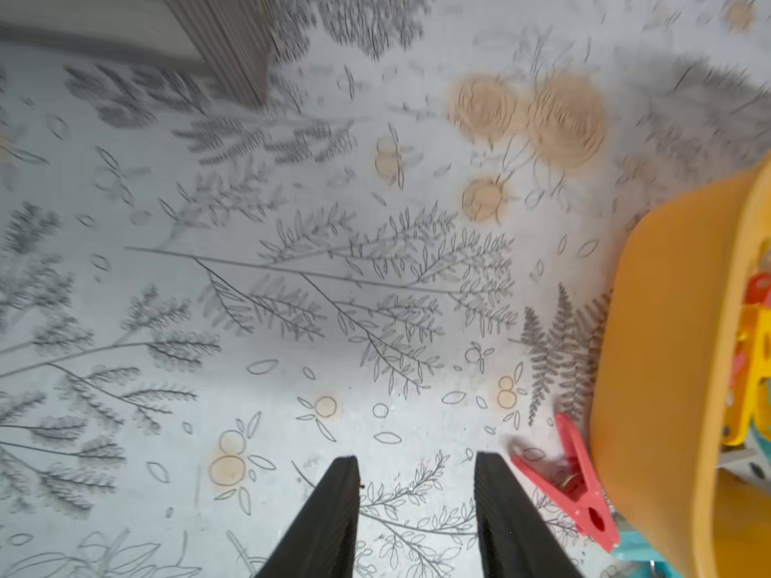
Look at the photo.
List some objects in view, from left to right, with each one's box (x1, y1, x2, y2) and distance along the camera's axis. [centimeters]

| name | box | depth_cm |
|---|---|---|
| red clothespin | [510, 413, 620, 552] | 14.5 |
| teal clothespin | [612, 527, 665, 563] | 15.4 |

